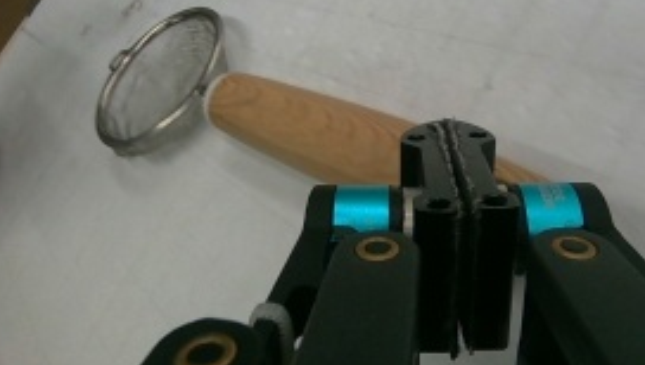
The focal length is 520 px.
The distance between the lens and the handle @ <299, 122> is 144 mm.
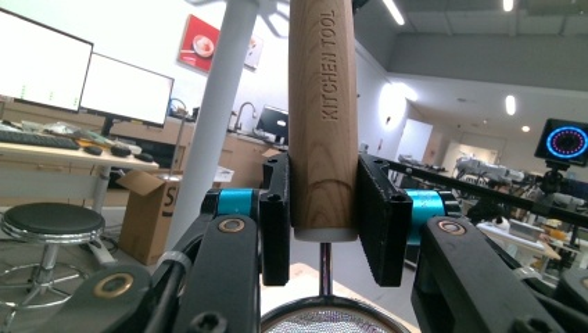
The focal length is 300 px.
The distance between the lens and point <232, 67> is 184 mm.
